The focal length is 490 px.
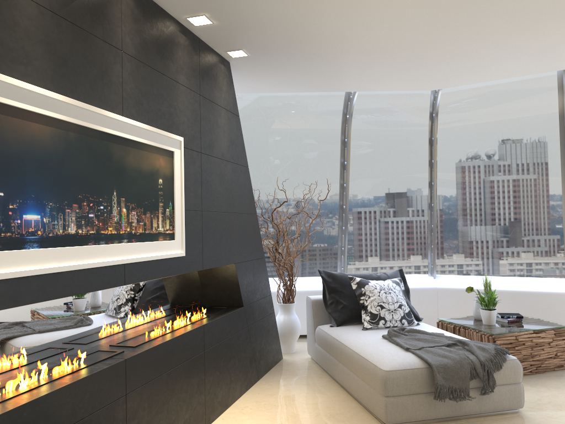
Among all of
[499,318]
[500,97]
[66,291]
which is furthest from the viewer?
[500,97]

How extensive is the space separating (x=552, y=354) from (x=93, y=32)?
4.83 meters

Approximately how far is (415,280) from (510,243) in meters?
1.30

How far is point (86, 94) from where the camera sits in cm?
244

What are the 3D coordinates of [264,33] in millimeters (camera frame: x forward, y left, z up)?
(3629, 133, 1324)

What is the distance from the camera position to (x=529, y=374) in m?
4.67

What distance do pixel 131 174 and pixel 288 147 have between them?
3835mm

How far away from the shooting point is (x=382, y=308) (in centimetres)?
479

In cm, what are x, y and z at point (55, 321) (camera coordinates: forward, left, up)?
(270, 125, -60)

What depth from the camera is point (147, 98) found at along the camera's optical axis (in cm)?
296

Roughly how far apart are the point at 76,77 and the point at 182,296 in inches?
86.2

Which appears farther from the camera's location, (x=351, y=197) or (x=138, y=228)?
(x=351, y=197)

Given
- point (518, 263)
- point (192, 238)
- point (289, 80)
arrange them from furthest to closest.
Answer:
1. point (518, 263)
2. point (289, 80)
3. point (192, 238)

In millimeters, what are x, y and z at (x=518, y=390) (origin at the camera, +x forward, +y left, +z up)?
(3730, -1798, -1361)

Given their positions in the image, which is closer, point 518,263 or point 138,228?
point 138,228

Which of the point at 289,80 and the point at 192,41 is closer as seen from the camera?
the point at 192,41

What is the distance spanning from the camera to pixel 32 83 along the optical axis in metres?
2.11

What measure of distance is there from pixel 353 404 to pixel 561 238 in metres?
3.77

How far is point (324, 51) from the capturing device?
4.02 m

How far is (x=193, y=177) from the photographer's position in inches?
139

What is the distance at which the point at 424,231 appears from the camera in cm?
683

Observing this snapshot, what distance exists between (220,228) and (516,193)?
4131 millimetres

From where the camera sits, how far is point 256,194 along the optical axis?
6.59 metres
